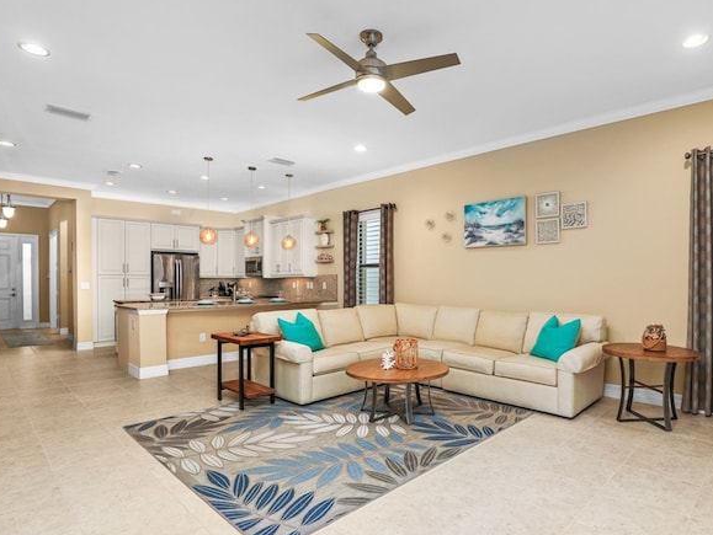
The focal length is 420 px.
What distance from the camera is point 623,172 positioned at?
434 centimetres

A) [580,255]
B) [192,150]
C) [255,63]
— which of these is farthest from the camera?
[192,150]

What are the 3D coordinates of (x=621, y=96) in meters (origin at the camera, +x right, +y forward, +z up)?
(2.49, 4.00, 1.61)

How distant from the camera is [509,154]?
17.1 feet

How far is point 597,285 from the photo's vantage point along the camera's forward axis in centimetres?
451

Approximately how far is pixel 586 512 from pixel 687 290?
2.69 meters

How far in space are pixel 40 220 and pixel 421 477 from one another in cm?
1145

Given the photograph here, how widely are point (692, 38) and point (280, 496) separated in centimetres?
416

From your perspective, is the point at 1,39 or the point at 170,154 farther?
the point at 170,154

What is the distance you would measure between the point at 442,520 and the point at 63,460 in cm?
263

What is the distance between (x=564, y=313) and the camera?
4.74 meters

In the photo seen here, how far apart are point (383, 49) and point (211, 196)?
6.40 meters

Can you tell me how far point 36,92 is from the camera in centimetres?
381

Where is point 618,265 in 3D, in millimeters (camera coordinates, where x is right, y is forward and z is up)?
(2700, 4367, 25)

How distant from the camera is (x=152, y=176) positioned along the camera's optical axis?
6985 millimetres

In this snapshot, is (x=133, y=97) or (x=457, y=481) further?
(x=133, y=97)

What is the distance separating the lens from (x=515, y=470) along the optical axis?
9.25ft

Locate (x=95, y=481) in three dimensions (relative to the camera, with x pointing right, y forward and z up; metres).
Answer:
(-1.65, 2.68, -1.35)

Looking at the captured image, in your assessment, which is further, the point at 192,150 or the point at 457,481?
the point at 192,150

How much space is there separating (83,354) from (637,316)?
7973 mm

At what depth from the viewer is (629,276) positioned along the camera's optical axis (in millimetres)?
4296

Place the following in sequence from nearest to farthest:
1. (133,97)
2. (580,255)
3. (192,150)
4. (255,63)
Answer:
(255,63) < (133,97) < (580,255) < (192,150)

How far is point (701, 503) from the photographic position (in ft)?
7.90
